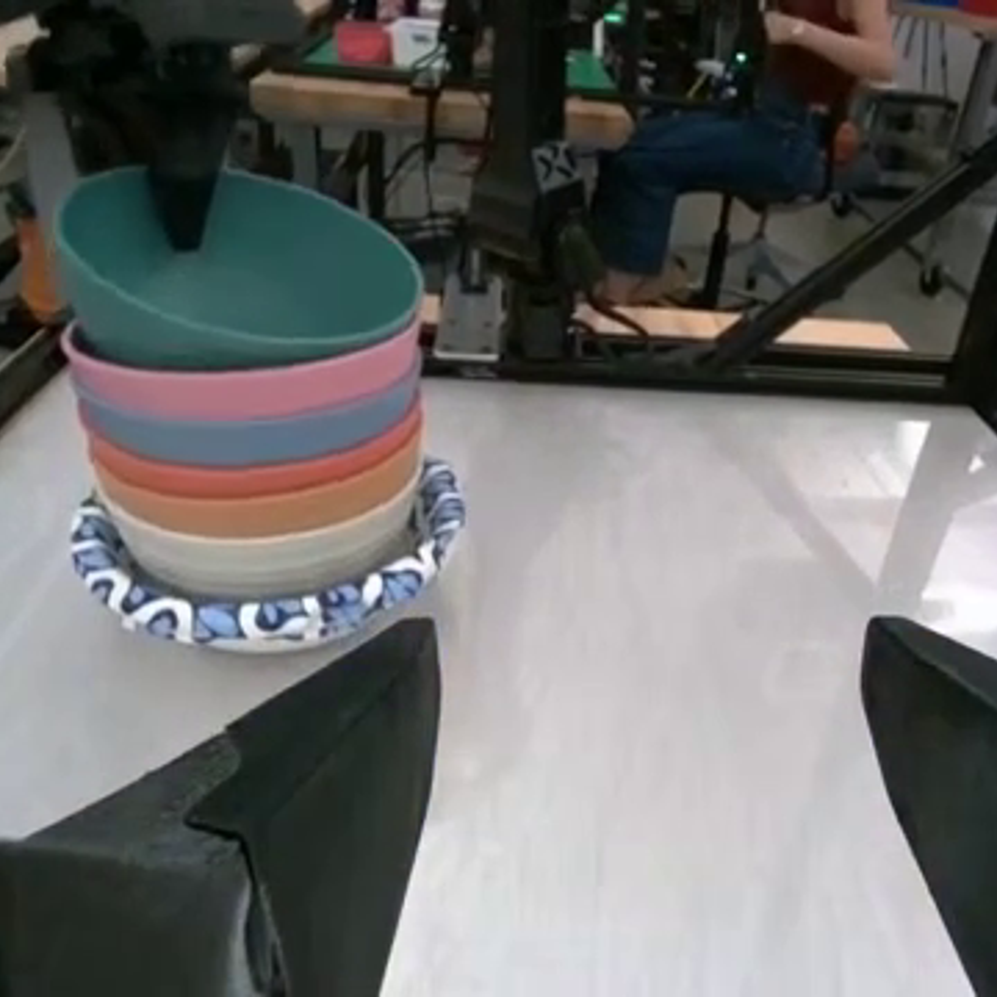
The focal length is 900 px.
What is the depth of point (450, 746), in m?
0.430
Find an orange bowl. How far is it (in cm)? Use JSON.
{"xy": [303, 510], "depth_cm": 39.7}
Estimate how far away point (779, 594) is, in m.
0.566
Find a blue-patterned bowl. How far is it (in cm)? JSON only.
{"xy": [286, 624], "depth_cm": 41.3}
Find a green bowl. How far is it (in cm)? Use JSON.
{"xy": [297, 289], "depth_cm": 44.9}
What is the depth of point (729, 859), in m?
0.390
